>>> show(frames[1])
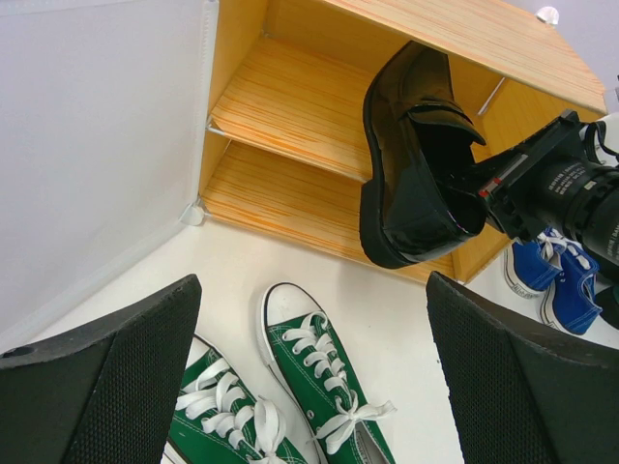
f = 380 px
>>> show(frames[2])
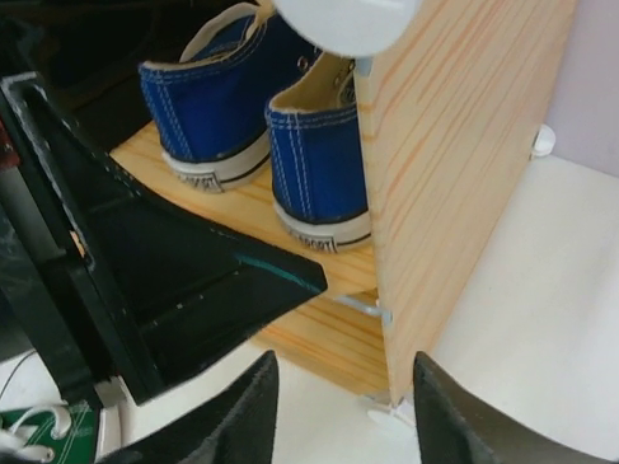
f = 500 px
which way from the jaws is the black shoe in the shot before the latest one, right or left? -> right
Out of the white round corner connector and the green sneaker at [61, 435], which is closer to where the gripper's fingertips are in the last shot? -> the green sneaker
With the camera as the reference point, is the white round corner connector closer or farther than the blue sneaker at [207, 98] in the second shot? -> farther
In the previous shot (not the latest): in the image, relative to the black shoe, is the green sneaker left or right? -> left
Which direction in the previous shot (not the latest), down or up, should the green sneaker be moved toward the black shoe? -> up
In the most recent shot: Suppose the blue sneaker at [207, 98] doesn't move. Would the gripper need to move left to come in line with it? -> yep
